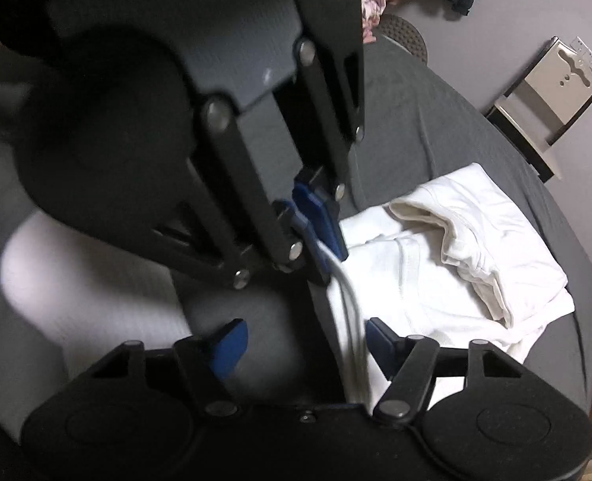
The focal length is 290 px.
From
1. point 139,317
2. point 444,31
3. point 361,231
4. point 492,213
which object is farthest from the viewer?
point 444,31

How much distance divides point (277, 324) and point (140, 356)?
0.385 ft

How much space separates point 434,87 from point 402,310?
1.632ft

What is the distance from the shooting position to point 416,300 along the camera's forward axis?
212mm

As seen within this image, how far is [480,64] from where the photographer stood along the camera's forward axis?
1.144m

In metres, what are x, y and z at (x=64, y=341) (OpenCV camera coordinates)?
(-0.146, 0.060, 0.132)

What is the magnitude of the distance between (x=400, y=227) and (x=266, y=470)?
0.240m

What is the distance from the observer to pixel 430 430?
1.71 inches

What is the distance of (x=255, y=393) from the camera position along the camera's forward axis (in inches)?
6.27

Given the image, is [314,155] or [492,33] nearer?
[314,155]

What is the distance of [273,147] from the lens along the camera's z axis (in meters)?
0.266

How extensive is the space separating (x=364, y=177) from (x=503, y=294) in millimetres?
176

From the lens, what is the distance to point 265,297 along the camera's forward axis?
0.192 meters

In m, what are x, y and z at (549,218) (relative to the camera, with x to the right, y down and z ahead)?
(0.499, -0.053, 0.420)

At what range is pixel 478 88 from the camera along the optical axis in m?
1.241

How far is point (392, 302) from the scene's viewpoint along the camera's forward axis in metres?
0.205

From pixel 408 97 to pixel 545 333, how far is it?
414 millimetres

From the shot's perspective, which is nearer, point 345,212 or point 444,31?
point 345,212

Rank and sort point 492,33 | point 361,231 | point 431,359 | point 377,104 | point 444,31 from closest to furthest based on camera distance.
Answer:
point 431,359 → point 361,231 → point 377,104 → point 492,33 → point 444,31

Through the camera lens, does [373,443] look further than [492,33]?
No

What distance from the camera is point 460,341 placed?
7.90 inches

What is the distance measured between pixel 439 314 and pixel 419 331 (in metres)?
0.027

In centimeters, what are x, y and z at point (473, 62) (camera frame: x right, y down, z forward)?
(94.3, -99.3, 116.4)
